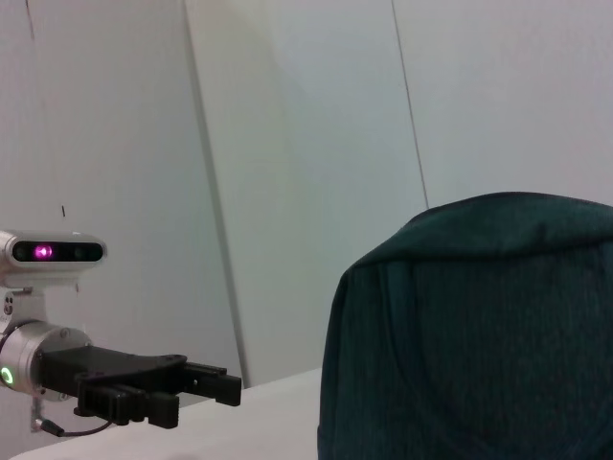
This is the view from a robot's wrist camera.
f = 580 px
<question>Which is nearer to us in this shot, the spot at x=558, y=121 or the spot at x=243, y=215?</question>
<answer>the spot at x=558, y=121</answer>
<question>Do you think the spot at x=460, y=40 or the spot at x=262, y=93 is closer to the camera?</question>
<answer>the spot at x=460, y=40</answer>
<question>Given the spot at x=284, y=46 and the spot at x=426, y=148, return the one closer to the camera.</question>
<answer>the spot at x=426, y=148</answer>
